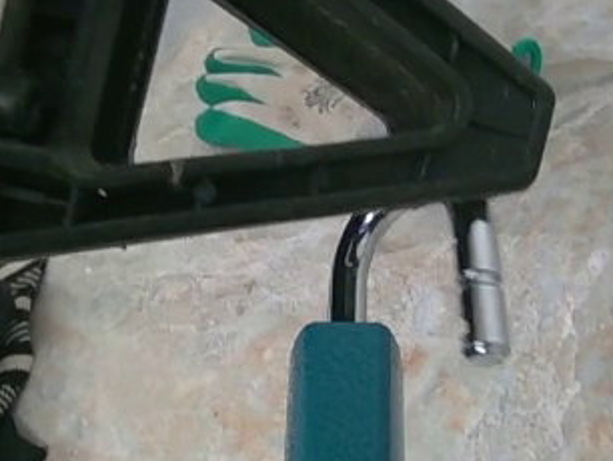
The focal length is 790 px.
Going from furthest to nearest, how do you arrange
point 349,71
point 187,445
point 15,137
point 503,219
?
point 187,445
point 503,219
point 349,71
point 15,137

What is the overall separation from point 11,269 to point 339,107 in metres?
0.251

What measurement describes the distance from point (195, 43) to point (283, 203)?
1.580ft

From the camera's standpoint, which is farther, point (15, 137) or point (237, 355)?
point (237, 355)

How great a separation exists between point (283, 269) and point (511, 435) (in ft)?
0.480

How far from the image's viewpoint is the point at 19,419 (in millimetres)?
418

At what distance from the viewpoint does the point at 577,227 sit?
0.295m

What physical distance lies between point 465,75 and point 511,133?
0.40 inches

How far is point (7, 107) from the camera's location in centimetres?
8.6

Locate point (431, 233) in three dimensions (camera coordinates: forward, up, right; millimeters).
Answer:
(334, -1, 53)

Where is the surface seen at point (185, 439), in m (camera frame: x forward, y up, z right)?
(0.344, -0.092, -0.053)

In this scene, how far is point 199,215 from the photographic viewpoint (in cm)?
9.4

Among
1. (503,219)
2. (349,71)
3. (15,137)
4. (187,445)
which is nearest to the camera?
(15,137)

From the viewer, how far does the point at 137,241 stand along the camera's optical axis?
0.304 ft

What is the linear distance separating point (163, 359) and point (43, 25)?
307 millimetres

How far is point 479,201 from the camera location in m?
0.116

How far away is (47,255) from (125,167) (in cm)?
1.3

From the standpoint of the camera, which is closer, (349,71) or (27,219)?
(27,219)

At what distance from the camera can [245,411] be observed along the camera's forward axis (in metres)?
0.334

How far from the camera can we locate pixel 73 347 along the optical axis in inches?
16.92

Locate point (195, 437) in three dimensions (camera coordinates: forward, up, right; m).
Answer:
(0.341, -0.091, -0.048)

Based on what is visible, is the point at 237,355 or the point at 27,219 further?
the point at 237,355

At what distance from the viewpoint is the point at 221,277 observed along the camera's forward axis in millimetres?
394
